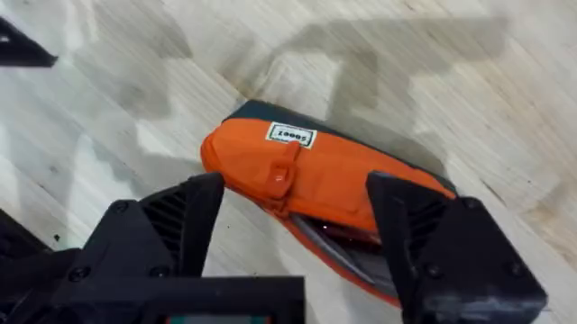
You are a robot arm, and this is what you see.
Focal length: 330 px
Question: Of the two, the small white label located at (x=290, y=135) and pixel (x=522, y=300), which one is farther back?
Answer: the small white label located at (x=290, y=135)

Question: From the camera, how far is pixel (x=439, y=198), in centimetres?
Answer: 14.7 centimetres

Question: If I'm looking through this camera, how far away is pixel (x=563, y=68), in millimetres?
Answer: 257 millimetres

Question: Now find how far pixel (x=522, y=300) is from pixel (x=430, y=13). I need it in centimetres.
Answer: 22.9 centimetres

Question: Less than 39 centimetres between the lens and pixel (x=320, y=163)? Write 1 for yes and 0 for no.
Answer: 1

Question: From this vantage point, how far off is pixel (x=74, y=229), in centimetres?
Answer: 36.5 centimetres

